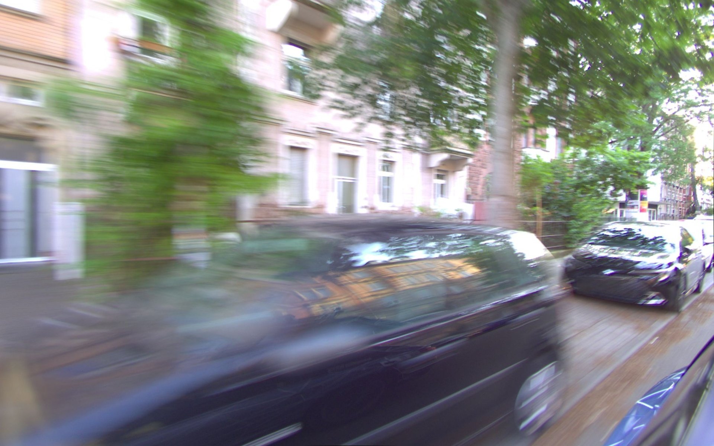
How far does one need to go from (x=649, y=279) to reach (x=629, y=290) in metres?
0.43

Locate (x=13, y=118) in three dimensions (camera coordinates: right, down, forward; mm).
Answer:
(-7405, -2114, 8075)

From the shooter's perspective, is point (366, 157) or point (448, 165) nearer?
point (366, 157)

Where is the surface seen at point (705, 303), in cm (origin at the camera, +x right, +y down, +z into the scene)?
(646, 150, 675)

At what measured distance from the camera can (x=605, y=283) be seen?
20.1 feet

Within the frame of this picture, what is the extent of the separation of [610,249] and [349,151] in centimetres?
945

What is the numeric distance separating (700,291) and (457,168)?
11683mm

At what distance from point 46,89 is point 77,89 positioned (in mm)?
197

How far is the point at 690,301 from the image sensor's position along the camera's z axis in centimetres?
679

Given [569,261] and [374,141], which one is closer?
[569,261]

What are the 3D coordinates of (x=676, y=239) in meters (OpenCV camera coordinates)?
(5.91, 0.37, 6.73)

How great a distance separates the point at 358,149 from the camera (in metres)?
14.3

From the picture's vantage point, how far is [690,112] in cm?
2413

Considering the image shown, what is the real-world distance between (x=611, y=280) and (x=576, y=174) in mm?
9894

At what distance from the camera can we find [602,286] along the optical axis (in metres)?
6.34

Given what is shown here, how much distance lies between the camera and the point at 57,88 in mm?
2982

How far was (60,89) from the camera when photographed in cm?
295

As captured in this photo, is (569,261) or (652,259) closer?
(652,259)

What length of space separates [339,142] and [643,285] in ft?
33.0

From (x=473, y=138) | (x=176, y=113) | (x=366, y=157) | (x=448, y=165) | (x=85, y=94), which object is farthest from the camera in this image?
(x=448, y=165)

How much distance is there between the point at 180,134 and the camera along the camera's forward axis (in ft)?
15.3

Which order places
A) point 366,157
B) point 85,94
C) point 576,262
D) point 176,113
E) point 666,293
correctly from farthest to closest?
1. point 366,157
2. point 576,262
3. point 666,293
4. point 176,113
5. point 85,94

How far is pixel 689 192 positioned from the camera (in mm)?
61717
